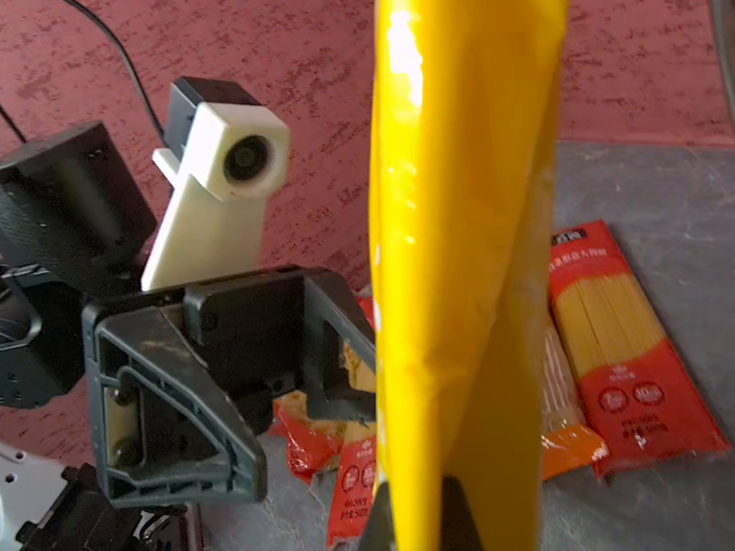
the spot at (211,331) range from camera:
0.22 metres
the spot at (219,415)/the spot at (251,281) closer to camera:
the spot at (219,415)
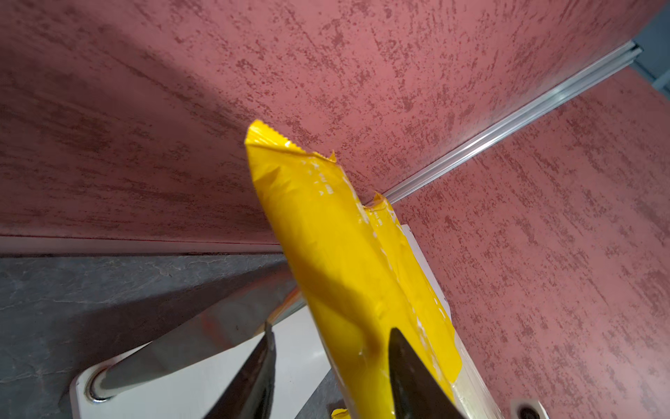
the spot at (568,48) range from camera:
0.42 metres
the spot at (192,266)/the spot at (352,131) closer to camera:
the spot at (352,131)
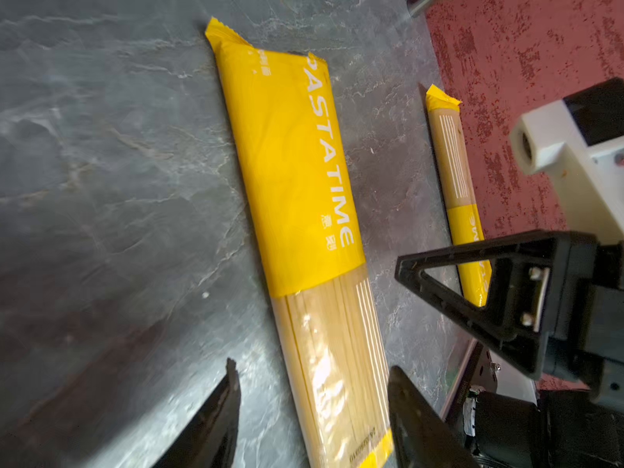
the spot at (301,305) range from camera:
0.16 metres
